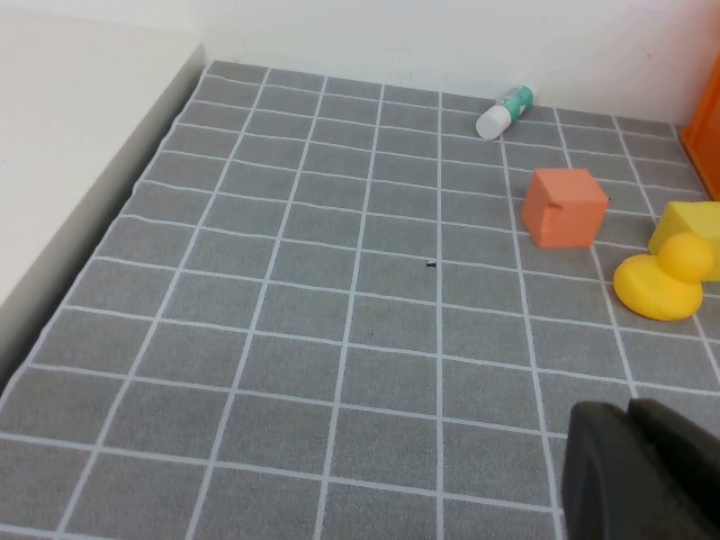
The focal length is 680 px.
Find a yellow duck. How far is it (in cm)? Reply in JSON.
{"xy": [658, 286], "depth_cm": 37.2}
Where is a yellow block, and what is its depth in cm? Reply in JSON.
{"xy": [699, 218], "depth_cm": 39.8}
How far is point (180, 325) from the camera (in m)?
0.346
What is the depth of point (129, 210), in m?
0.415
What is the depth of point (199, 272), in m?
0.378
